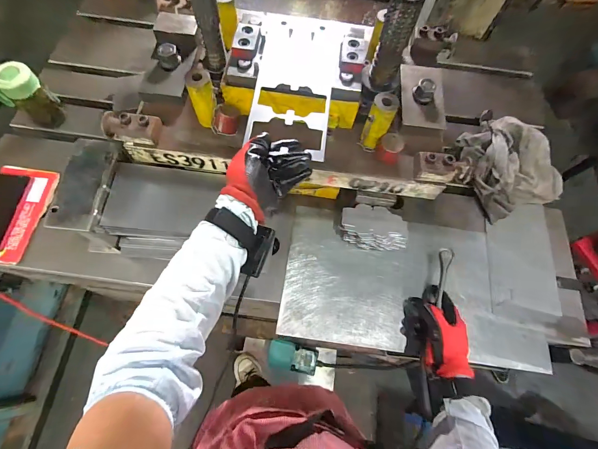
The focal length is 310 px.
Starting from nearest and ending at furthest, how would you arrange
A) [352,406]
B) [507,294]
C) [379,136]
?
1. [379,136]
2. [507,294]
3. [352,406]

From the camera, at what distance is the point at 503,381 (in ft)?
5.050

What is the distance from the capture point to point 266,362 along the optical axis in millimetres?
1292

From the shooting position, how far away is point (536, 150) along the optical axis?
0.690 metres

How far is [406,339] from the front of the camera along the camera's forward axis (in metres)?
0.572

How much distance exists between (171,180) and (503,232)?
68.3 centimetres

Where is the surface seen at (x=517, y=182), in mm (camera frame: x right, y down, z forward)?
(487, -92, 692)

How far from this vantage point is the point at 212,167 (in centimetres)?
57.1

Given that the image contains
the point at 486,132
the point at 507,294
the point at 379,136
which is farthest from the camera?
the point at 486,132

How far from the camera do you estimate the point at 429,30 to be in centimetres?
65.4

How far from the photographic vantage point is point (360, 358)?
132.8cm

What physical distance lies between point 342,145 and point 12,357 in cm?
140.2

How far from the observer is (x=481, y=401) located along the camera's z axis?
450 mm

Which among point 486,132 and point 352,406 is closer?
point 486,132

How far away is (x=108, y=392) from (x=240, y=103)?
18.18 inches

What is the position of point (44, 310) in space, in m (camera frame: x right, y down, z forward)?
(-1.026, 0.345, 1.253)

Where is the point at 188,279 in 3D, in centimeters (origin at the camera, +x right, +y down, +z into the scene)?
(-12.4, 6.2, 35.0)

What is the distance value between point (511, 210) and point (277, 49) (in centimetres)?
57.5

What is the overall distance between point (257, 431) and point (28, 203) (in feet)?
2.044

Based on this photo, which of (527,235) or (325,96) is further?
(527,235)

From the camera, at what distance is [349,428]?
0.480 metres

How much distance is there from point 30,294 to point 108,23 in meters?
1.029

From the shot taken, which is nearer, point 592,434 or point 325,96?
point 325,96
